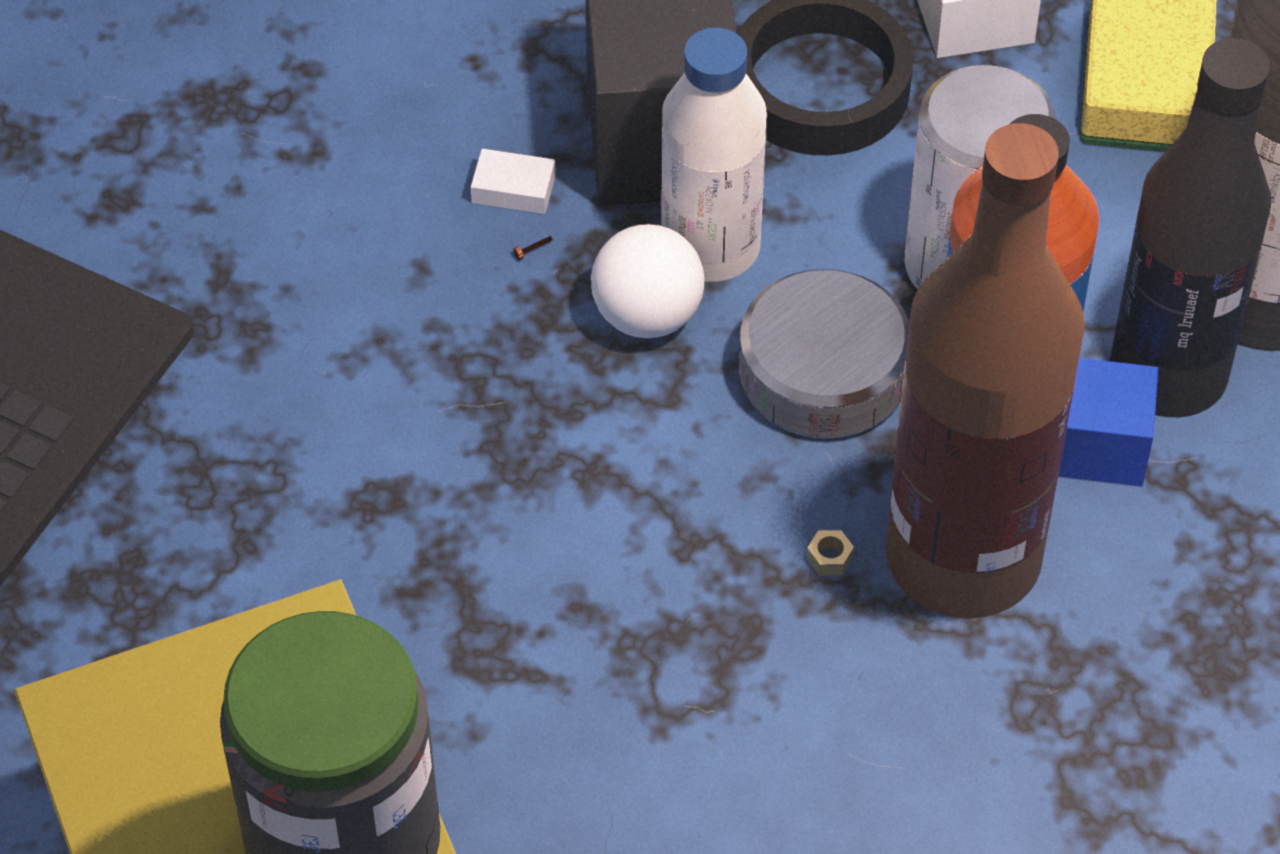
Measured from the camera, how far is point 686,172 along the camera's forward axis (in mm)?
1636

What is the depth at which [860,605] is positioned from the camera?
1589 millimetres

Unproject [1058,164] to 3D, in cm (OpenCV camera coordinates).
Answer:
(19.1, -12.0, 151.6)

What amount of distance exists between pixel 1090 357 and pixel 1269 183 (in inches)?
5.73

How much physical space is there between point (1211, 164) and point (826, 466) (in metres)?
0.250

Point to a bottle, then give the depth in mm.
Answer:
[1199, 238], 1538 mm

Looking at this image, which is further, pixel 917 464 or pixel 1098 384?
pixel 1098 384

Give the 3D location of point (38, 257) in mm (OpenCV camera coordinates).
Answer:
(-307, -86, 1696)

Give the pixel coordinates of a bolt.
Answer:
(535, 245)

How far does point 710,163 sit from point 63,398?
1.116ft

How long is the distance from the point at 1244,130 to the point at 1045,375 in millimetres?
161

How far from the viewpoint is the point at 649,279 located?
1638 mm

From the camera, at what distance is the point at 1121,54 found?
68.71 inches

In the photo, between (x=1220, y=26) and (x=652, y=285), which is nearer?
(x=652, y=285)

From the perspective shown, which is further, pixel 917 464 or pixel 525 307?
pixel 525 307

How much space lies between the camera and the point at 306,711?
130.6 centimetres

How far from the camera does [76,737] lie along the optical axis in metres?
1.443

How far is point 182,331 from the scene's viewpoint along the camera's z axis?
5.477ft

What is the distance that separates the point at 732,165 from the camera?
5.342 ft
